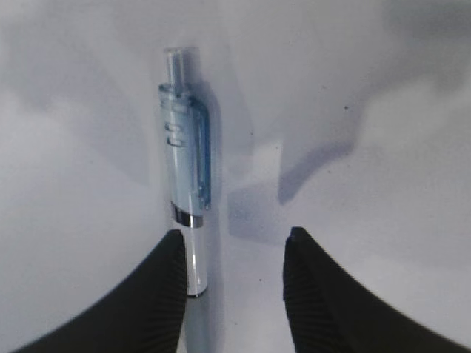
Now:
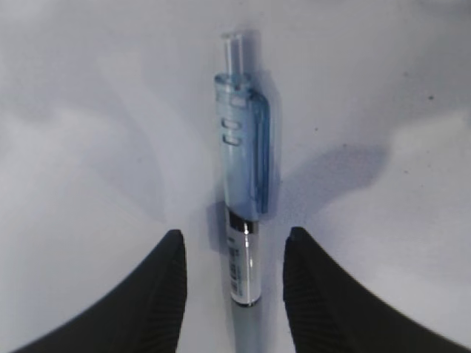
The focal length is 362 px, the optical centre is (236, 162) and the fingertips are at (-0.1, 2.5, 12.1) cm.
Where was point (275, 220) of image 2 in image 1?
[217, 215]
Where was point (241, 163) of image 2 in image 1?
[185, 163]
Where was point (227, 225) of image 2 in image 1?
[172, 219]
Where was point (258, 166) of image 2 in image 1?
[201, 166]
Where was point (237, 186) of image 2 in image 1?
[181, 183]
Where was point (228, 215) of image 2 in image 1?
[174, 210]
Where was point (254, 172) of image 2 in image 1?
[197, 171]
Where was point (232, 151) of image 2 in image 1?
[175, 152]
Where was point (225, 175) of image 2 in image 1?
[170, 174]
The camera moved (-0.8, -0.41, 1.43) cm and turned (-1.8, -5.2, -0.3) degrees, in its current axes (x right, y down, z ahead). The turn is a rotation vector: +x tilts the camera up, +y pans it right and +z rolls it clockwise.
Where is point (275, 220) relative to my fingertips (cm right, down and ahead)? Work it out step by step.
Same point in image 1: (217, 215)
Lens distortion: small
Corrected for the turn = (217, 215) rotated by (1.8, 5.2, 0.3) degrees = (250, 203)
Shift in x = 250 - 275 = -25 px
Pixels from centre = 250 - 236 = 14 px
Depth = (focal length * move right - pixels from centre * move ahead) / shift = (362 * (-0.8) - 14 * 1.43) / (-25) = (-289.6 - 20.02) / (-25) = -309.62 / (-25) = 12.4 cm
Right of the camera = (x - centre x) * depth / focal length = (275 - 236) * 12.4 / 362 = 1.3 cm
Down from the camera = (y - centre y) * depth / focal length = (220 - 162) * 12.4 / 362 = 2.0 cm
Offset = (right, down, depth) - fingertips = (1.3, 2.0, 12.4) - (-0.1, 2.5, 12.1) = (1.4, -0.5, 0.3) cm
Between the fingers? yes
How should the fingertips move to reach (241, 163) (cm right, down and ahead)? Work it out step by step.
Same point in image 1: (185, 163)
Lens distortion: small
Corrected for the turn = (185, 163) rotated by (1.8, 5.2, 0.3) degrees = (218, 151)
Shift in x = 218 - 241 = -23 px
Pixels from centre = 218 - 236 = -18 px
Depth = (focal length * move right - pixels from centre * move ahead) / shift = (362 * (-0.8) - (-18) * 1.43) / (-23) = (-289.6 - (-25.74)) / (-23) = -263.86 / (-23) = 11.5 cm
Right of the camera = (x - centre x) * depth / focal length = (241 - 236) * 11.5 / 362 = 0.2 cm
Down from the camera = (y - centre y) * depth / focal length = (163 - 162) * 11.5 / 362 = 0.0 cm
Offset = (right, down, depth) - fingertips = (0.2, 0.0, 11.5) - (-0.1, 2.5, 12.1) = (0.3, -2.5, -0.6) cm
Between the fingers? no
